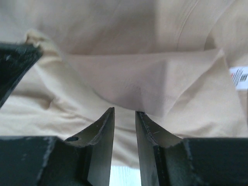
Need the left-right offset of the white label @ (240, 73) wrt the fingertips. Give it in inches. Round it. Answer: Right: 4 inches
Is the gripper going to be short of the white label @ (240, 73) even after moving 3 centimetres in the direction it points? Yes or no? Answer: No
